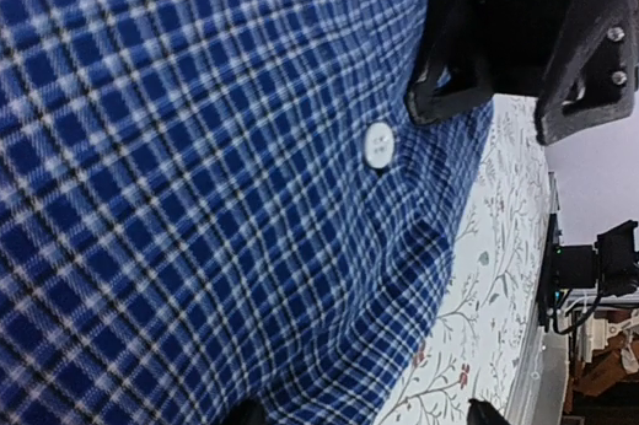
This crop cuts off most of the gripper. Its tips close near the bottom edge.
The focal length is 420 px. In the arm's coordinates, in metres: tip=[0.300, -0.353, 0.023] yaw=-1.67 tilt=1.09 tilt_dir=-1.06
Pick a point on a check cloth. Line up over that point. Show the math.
Check cloth: pixel (106, 160)
Spot straight below the gripper: (323, 410)
Offset right in the picture: about -0.059 m
Offset up in the picture: about 0.055 m
Picture right, in the arm's axes = (cos(yaw), sin(yaw)) = (cos(-1.67), sin(-1.67)) = (-0.099, -0.995)
Picture up, in the arm's axes = (-sin(yaw), cos(yaw)) = (0.995, -0.099)
Move = offset right * picture right + offset up * picture up = -0.059 * (-0.099, -0.995) + 0.055 * (0.995, -0.099) = (0.061, 0.053) m
Goal = tip + move = (0.300, -0.353) + (0.061, 0.053) = (0.361, -0.300) m
Length of the move = sqrt(0.061^2 + 0.053^2) = 0.081 m
Lined up to begin with (within 0.02 m)? 0.081 >= 0.02, so no
